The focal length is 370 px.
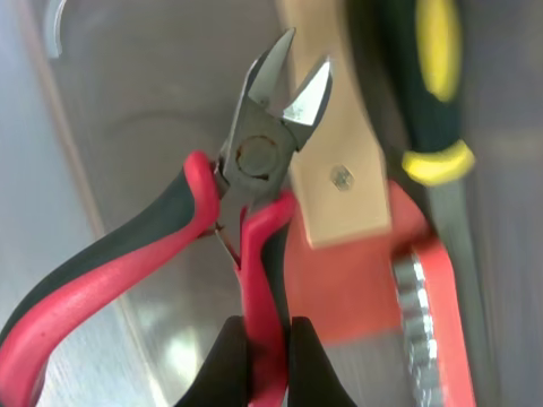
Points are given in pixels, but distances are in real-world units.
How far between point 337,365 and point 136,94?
15.0cm

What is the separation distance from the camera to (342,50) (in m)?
0.145

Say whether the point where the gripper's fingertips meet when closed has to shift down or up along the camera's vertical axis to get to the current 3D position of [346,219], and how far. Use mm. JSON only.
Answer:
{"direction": "up", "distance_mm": 28}

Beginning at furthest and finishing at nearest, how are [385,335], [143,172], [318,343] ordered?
[385,335], [143,172], [318,343]

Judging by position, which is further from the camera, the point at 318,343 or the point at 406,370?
the point at 406,370

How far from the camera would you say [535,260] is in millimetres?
174

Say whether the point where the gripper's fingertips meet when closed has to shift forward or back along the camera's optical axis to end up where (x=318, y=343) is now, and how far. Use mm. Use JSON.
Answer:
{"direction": "back", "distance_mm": 17}

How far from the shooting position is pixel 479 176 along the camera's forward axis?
0.161 m

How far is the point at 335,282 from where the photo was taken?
163 millimetres

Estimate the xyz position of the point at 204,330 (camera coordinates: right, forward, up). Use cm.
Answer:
(-3.0, 16.5, -5.7)

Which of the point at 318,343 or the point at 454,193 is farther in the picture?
the point at 454,193

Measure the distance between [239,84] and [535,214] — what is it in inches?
5.72

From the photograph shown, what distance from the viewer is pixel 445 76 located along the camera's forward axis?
5.83 inches

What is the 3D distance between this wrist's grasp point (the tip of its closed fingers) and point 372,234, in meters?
0.082

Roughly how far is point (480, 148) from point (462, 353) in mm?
96

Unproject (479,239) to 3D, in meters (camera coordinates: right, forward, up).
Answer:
(0.094, 0.167, -0.016)

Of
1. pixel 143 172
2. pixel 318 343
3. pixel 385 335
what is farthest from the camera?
pixel 385 335

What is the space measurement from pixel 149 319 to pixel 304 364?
11.4 cm

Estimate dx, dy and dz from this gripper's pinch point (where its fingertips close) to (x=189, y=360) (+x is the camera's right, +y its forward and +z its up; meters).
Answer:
(-0.035, 0.072, -0.037)

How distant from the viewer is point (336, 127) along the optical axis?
0.490ft

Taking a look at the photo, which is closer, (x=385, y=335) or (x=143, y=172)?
(x=143, y=172)

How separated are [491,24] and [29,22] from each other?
7.17 inches

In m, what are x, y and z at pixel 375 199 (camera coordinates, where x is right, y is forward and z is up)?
(0.043, 0.154, 0.002)

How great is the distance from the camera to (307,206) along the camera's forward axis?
0.154m

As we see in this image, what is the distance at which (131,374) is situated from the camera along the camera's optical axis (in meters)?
0.166

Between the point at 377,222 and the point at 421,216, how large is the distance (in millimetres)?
22

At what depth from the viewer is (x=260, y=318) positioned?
0.265ft
